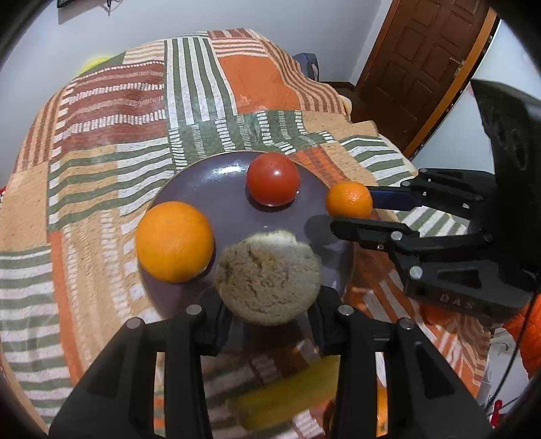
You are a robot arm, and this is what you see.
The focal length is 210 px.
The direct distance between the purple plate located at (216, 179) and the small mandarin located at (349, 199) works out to 13.0 centimeters.
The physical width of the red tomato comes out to 4.8 centimeters.
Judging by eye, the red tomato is 17.1 centimeters from the camera.
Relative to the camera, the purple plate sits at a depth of 20.0 centimeters.
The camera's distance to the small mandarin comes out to 12.6 centimeters.
